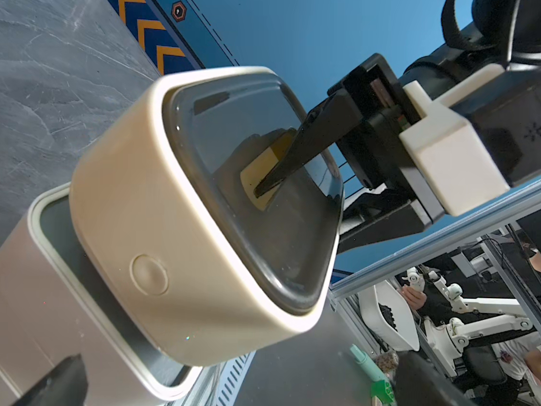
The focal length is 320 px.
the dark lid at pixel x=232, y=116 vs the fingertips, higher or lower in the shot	higher
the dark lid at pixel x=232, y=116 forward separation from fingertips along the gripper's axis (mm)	100
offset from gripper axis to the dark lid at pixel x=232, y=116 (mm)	6 left; 45 up
